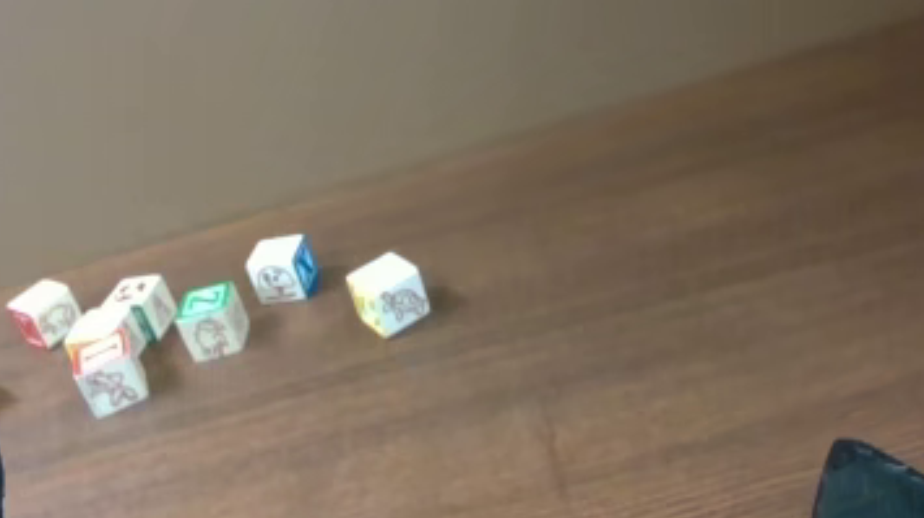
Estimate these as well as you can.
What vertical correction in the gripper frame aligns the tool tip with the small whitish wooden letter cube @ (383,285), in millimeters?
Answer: 172 millimeters down
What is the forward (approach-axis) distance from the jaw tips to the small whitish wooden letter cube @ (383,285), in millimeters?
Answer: 313 millimeters
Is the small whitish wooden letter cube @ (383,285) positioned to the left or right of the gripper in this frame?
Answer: left
